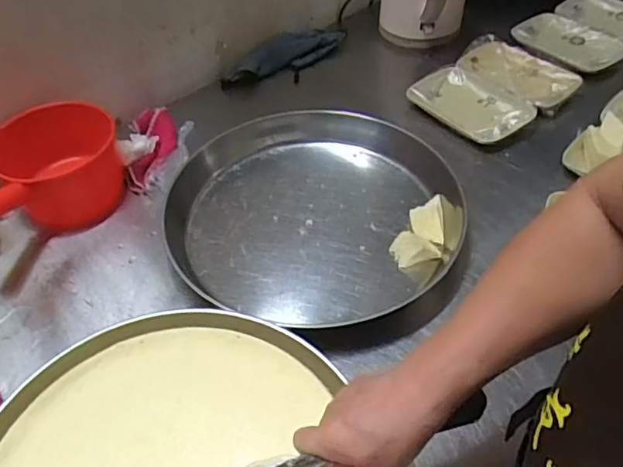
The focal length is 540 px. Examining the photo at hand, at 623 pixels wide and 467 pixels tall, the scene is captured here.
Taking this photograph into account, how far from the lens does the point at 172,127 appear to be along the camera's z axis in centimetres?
88.8

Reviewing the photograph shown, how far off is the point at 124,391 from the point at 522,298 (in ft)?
1.278

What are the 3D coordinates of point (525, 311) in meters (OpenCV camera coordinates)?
(0.150, 0.055, 0.389)

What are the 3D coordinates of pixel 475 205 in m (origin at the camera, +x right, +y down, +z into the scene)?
(0.227, -0.039, 0.764)

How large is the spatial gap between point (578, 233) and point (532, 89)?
2.015ft

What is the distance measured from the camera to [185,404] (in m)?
0.537

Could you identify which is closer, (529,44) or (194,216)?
(194,216)

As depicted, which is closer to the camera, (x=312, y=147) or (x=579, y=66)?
(x=312, y=147)

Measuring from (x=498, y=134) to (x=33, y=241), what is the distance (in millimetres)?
711

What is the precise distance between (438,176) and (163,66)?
505 millimetres

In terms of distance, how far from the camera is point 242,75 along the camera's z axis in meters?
0.999

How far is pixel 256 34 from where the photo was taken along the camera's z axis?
102.8 centimetres

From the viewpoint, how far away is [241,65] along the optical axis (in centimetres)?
99.0

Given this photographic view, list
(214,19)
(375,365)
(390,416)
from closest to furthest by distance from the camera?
(390,416)
(375,365)
(214,19)

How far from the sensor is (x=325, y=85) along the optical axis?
1.048 meters

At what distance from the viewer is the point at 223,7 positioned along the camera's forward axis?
3.153ft

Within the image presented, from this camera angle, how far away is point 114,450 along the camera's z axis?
0.504 m

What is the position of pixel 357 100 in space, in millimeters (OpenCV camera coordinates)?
(87, -255, 1045)

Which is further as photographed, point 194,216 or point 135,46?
point 135,46

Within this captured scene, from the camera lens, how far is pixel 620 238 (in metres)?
0.367

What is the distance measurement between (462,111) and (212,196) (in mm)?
428

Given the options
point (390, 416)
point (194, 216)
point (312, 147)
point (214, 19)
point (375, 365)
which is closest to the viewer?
point (390, 416)

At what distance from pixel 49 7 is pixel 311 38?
18.62 inches
